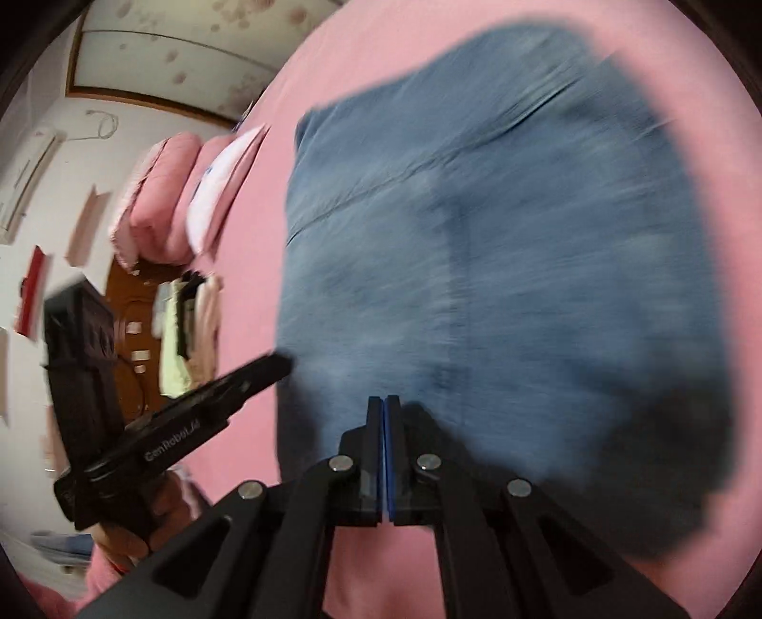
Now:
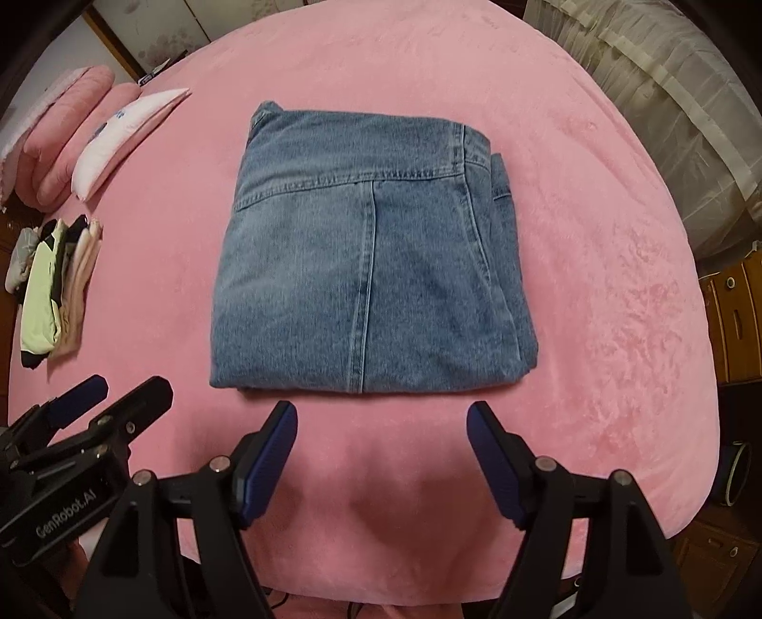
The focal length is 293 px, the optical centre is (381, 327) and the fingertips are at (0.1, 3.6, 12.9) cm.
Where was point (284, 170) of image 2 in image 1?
[318, 185]
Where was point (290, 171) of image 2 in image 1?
[325, 184]
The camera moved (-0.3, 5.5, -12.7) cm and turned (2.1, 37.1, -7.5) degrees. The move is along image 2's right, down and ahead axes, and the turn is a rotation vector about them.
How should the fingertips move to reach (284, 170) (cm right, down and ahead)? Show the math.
In image 1: (318, 185)
Lens distortion: too large to triangulate
Depth by eye: about 25.5 cm
Right of the camera: about -9.9 cm
Down from the camera: about -16.1 cm
From the fingertips = (right, down, depth) - fingertips = (-9.9, -16.1, 25.5) - (0.1, 3.6, 12.9) = (-10.0, -19.7, 12.6) cm
Would the fingertips close on that exact spot? no
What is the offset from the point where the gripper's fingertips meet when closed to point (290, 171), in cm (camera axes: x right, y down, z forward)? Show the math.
In image 1: (325, 184)
Lens distortion: too large to triangulate
Depth by eye: about 25.4 cm
Right of the camera: about -9.2 cm
Down from the camera: about -15.8 cm
From the fingertips = (right, down, depth) - fingertips = (-9.2, -15.8, 25.4) - (0.1, 3.6, 12.9) = (-9.3, -19.4, 12.5) cm
Would the fingertips close on that exact spot? no
